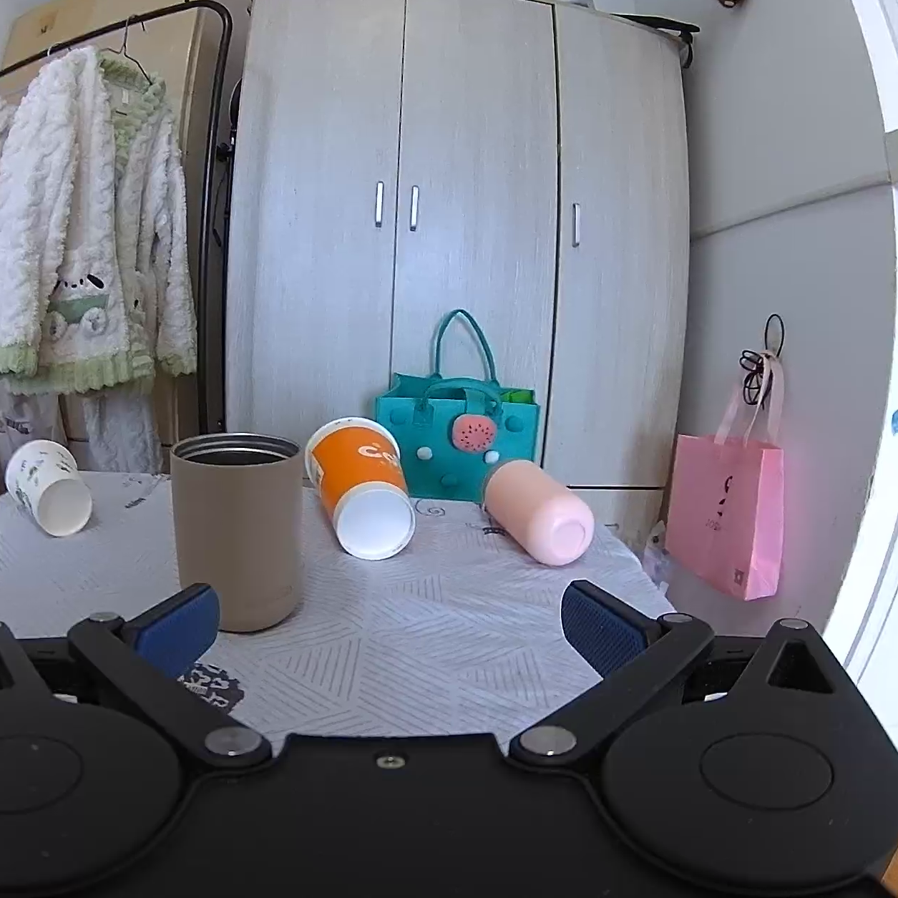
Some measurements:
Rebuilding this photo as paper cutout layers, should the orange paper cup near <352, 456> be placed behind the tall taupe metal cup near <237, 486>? yes
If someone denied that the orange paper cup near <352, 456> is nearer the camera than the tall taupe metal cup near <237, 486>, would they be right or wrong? right
